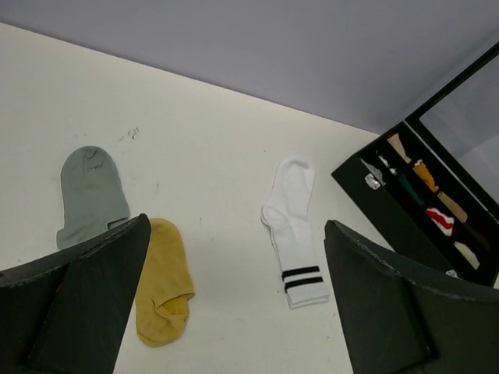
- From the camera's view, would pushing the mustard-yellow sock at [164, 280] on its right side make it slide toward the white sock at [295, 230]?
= no
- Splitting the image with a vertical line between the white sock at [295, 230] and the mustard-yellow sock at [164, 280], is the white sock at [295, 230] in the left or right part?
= right
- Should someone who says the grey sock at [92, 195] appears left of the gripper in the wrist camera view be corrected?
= no
